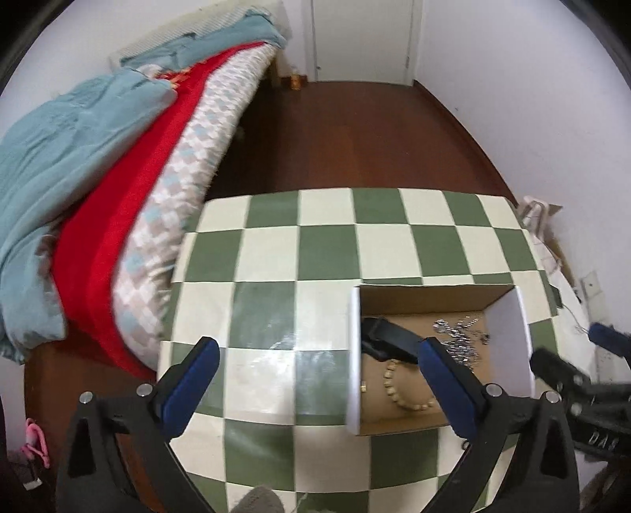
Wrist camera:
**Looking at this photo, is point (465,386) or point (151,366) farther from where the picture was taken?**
Point (151,366).

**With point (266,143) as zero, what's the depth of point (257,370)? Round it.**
-36 in.

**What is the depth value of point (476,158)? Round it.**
42 in.

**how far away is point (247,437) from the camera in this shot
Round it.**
8 in.

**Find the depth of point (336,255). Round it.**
12 in.

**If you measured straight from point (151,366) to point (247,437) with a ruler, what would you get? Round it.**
9 in.

